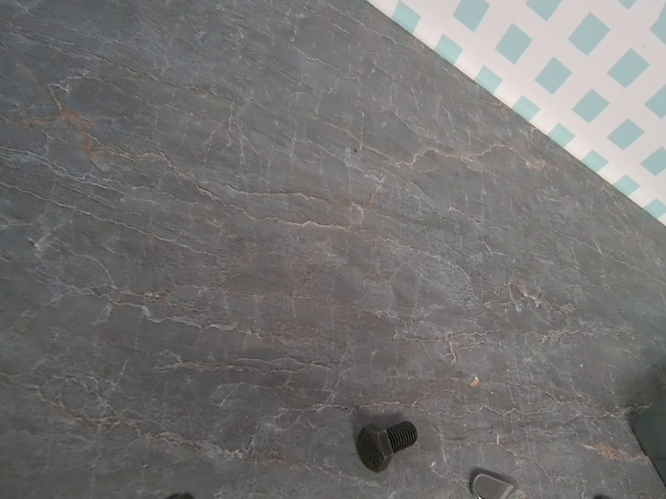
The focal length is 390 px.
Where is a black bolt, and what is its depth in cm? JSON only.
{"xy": [381, 441], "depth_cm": 21.1}
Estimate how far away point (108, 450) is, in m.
0.18
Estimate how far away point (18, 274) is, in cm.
18.8
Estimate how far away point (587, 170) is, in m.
0.48
